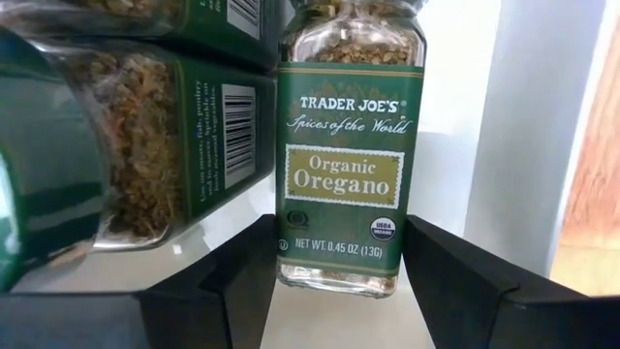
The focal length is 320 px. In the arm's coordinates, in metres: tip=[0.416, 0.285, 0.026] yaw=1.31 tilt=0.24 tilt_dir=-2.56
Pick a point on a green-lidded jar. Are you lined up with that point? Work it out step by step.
Green-lidded jar: pixel (354, 42)
Where the gripper would land: (341, 232)
Gap right in the image ≈ 0.005 m
Gap up in the image ≈ 0.057 m
Image right, in the arm's axes = (cos(yaw), sin(yaw)) = (cos(1.31), sin(1.31)) = (0.258, 0.966)
Image up, in the arm's axes = (-sin(yaw), cos(yaw)) = (-0.966, 0.258)
Move = gap right * image right + gap up * image up = 0.005 * (0.258, 0.966) + 0.057 * (-0.966, 0.258) = (-0.054, 0.020) m
Goal = tip + move = (0.416, 0.285) + (-0.054, 0.020) = (0.362, 0.305) m
Distance to move = sqrt((-0.054)^2 + 0.020^2) = 0.058 m
Lined up (within 0.02 m)? 0.058 >= 0.02, so no
